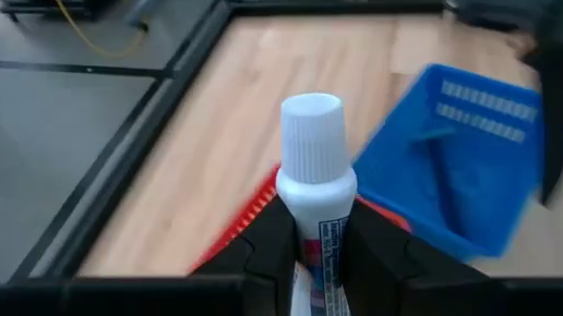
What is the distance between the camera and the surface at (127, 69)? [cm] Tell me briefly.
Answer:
I'd say 203 centimetres.
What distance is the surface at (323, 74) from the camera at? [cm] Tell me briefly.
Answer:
Depth: 42 centimetres.
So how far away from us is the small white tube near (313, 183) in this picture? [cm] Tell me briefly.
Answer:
Approximately 8 centimetres.
